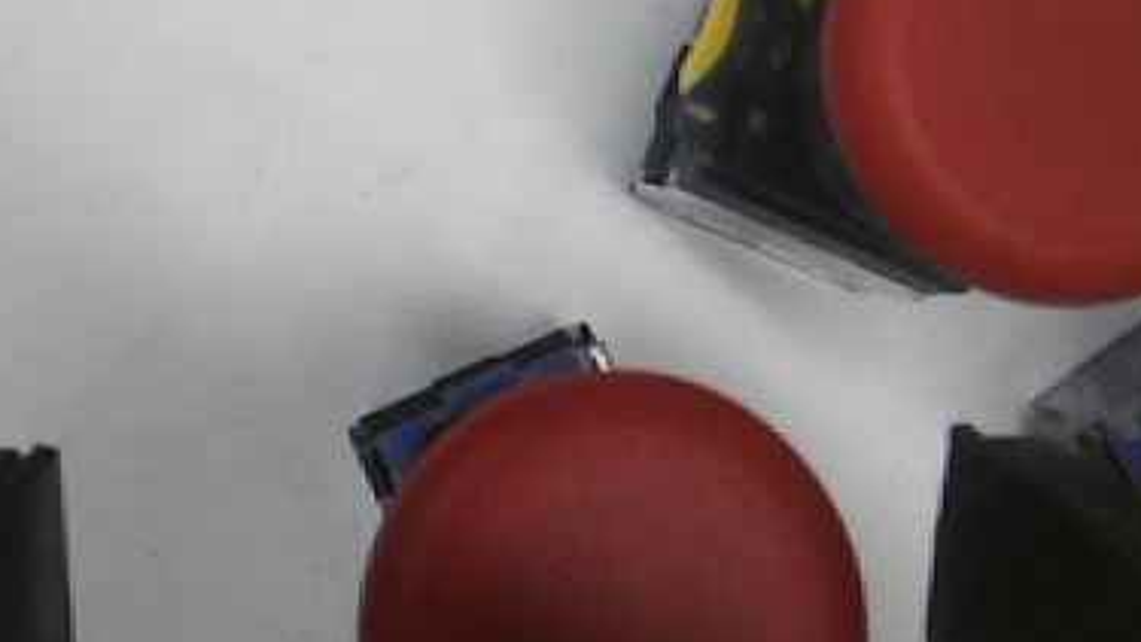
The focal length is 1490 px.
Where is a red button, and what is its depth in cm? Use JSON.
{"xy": [616, 597], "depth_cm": 11.0}
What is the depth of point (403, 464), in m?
0.161
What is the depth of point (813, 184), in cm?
15.2
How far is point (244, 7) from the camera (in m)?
0.184
